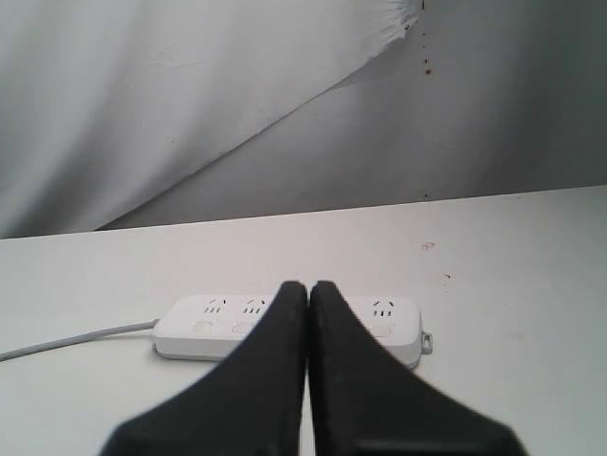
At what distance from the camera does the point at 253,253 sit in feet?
2.03

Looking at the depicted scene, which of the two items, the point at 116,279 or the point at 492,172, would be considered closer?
the point at 116,279

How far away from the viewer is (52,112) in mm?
934

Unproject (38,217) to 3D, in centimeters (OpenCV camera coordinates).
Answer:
(-58.9, -2.3, 105.8)

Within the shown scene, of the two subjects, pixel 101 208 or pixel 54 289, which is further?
pixel 101 208

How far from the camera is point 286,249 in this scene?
61.5 centimetres

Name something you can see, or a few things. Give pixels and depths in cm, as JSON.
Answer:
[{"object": "power strip", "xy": [202, 328], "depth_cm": 44.3}]

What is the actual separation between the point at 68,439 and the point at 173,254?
30.0cm

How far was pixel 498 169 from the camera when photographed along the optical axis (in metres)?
0.90

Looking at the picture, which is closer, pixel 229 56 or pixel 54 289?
pixel 54 289

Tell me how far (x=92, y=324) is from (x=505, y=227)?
0.49 meters

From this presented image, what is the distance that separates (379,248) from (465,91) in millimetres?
423

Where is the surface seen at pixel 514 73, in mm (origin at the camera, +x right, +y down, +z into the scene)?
(366, -269, 816)

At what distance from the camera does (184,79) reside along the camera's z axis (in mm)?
876

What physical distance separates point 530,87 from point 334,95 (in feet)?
1.12

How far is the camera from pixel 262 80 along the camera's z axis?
86.5 centimetres

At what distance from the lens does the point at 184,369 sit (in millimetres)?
438

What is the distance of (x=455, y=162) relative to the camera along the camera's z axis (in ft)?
2.97
